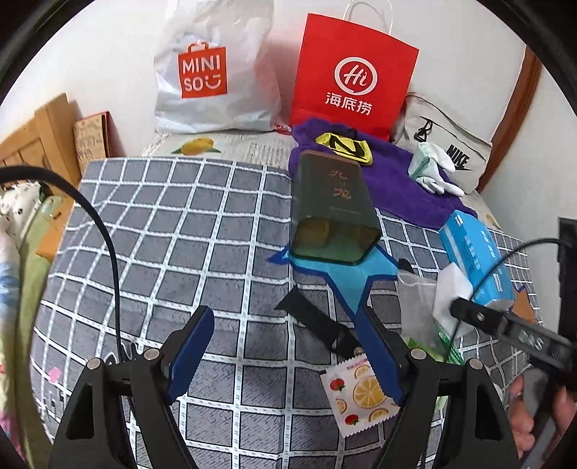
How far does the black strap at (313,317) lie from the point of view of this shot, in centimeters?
18 cm
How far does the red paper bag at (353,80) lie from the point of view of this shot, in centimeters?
32 cm
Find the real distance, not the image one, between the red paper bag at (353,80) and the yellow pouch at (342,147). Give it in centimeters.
15 cm
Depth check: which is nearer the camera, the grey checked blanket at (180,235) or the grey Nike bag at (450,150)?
the grey checked blanket
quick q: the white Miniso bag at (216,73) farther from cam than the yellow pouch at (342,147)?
no
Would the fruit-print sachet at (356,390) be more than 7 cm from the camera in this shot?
yes
